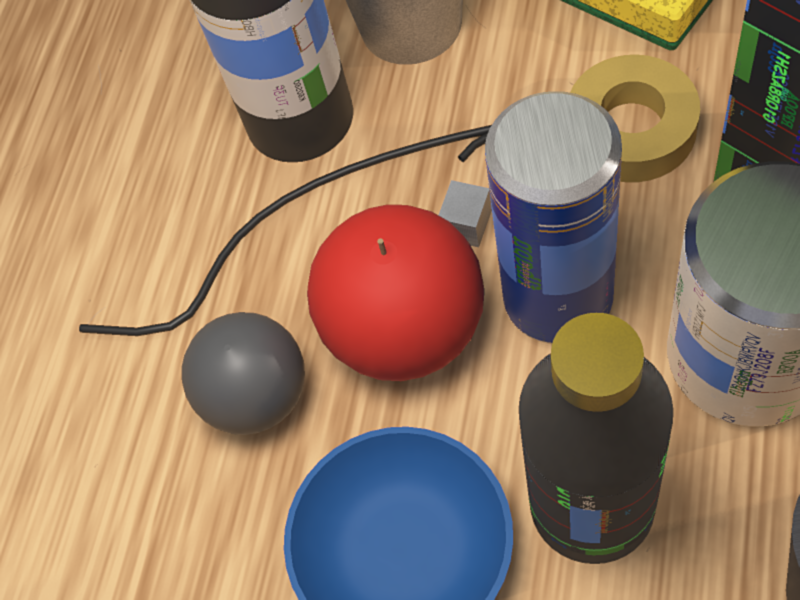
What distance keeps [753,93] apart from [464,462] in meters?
0.201

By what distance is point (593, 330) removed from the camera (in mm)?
388

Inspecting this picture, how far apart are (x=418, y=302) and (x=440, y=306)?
0.010 m

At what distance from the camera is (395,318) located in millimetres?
506

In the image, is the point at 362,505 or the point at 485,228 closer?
the point at 362,505

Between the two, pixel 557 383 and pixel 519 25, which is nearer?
pixel 557 383

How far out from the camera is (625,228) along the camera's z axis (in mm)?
587

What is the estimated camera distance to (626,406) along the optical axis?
1.299 ft

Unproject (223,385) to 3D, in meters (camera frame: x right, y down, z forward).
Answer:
(-0.078, 0.038, 0.519)

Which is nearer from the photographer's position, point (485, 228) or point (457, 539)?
point (457, 539)

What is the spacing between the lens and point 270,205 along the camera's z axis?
0.616 m

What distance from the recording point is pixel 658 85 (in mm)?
600

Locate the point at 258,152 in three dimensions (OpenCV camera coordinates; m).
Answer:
(-0.077, -0.080, 0.638)

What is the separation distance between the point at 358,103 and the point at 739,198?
0.250 metres

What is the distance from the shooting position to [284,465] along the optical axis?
0.554 metres

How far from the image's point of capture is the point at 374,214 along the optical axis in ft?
1.733

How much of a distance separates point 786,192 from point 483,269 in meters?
0.170
